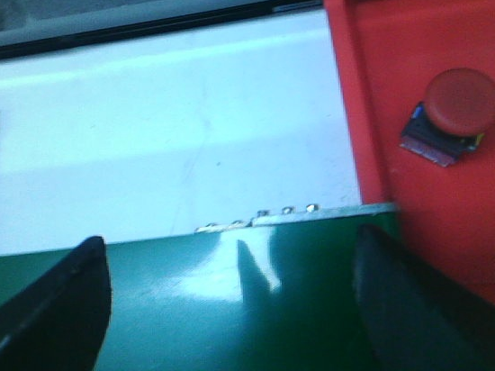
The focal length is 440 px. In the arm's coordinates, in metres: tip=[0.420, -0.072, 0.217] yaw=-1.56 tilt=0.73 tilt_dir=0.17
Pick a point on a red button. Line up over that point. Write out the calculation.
Red button: at (463, 100)
Going straight down, the gripper lands at: (272, 288)
Error right in the picture ≈ 0.108 m
Error up in the picture ≈ 0.093 m
Picture right, in the arm's axes = (cos(yaw), sin(yaw)) = (cos(-1.56), sin(-1.56)) = (0.011, -1.000)
Picture up, in the arm's axes = (-sin(yaw), cos(yaw)) = (1.000, 0.011)
Move = error right × picture right + error up × picture up = 0.108 × (0.011, -1.000) + 0.093 × (1.000, 0.011) = (0.094, -0.107) m
Goal = tip + move = (0.420, -0.072) + (0.094, -0.107) = (0.514, -0.179) m
Distance to move = √(0.094² + (-0.107)²) = 0.142 m
Lined up to begin with (within 0.02 m)? 0.142 ≥ 0.02, so no
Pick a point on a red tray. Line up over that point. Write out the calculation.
Red tray: at (413, 19)
Going straight down, the gripper lands at: (272, 288)
Error right in the picture ≈ 0.111 m
Error up in the picture ≈ 0.190 m
Picture right, in the arm's axes = (cos(yaw), sin(yaw)) = (cos(-1.56), sin(-1.56)) = (0.011, -1.000)
Picture up, in the arm's axes = (-sin(yaw), cos(yaw)) = (1.000, 0.011)
Move = error right × picture right + error up × picture up = 0.111 × (0.011, -1.000) + 0.190 × (1.000, 0.011) = (0.191, -0.109) m
Goal = tip + move = (0.420, -0.072) + (0.191, -0.109) = (0.611, -0.181) m
Distance to move = √(0.191² + (-0.109)²) = 0.220 m
Lined up to begin with (within 0.02 m)? 0.220 ≥ 0.02, so no
